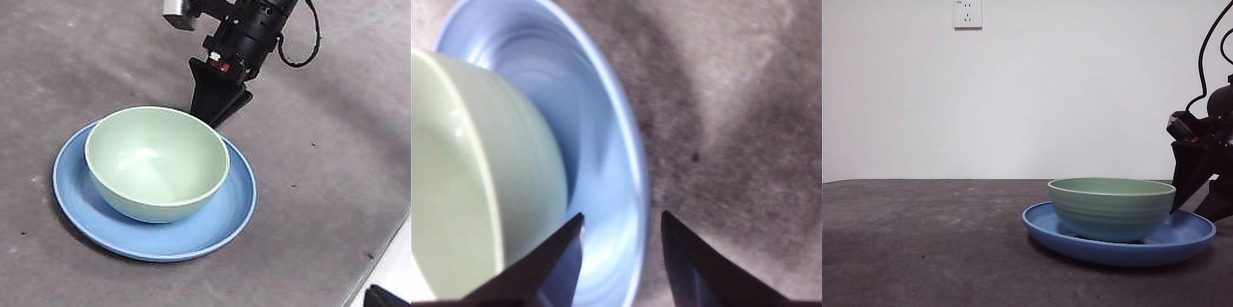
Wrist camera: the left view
Q: Which is closer to the manipulator's fingertips, the bowl at (157, 162) or the plate at (138, 241)? Tell me briefly.
A: The plate, it's closer.
